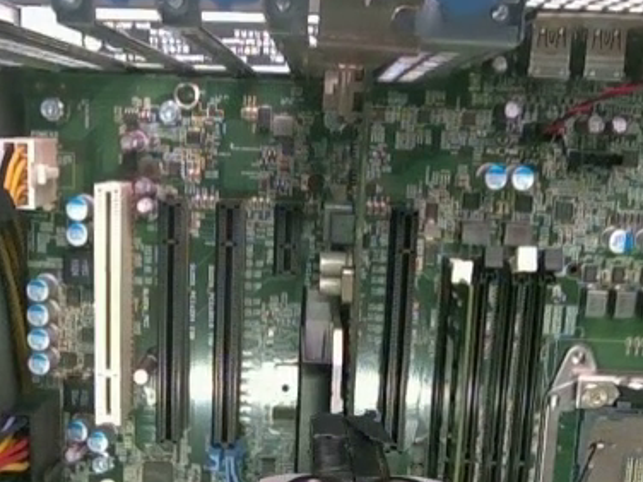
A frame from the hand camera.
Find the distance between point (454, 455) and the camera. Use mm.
From the lens, point (454, 455) is about 252 mm away.
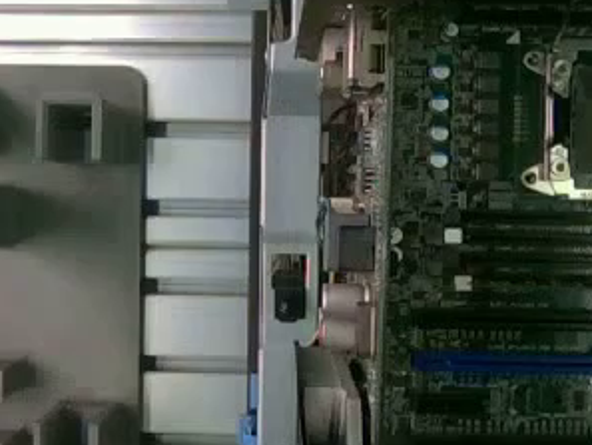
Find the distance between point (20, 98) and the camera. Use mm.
From the lens, point (20, 98) is about 377 mm away.
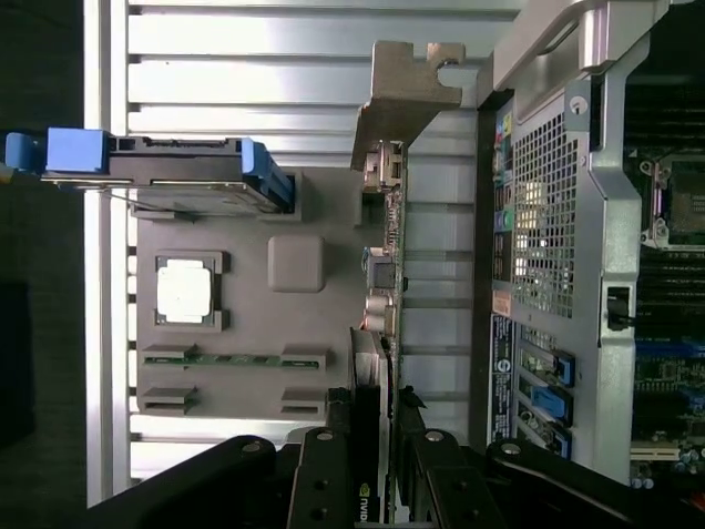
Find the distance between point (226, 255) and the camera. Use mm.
From the lens, point (226, 255) is about 358 mm away.
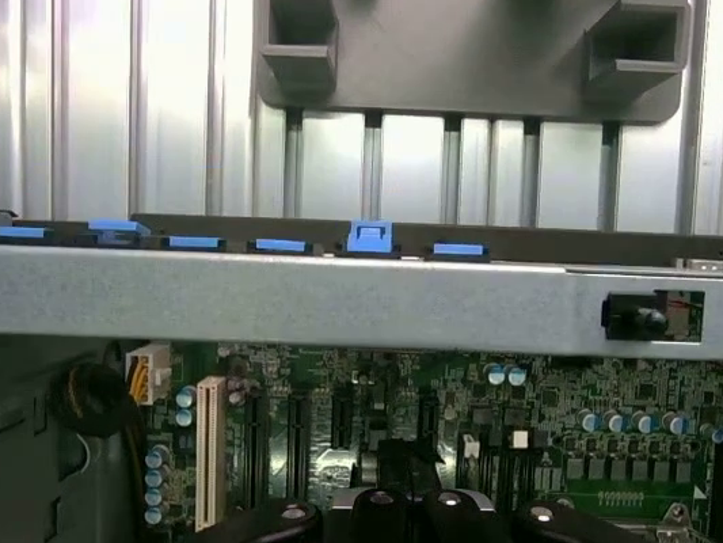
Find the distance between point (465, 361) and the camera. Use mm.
From the lens, point (465, 361) is about 251 mm away.
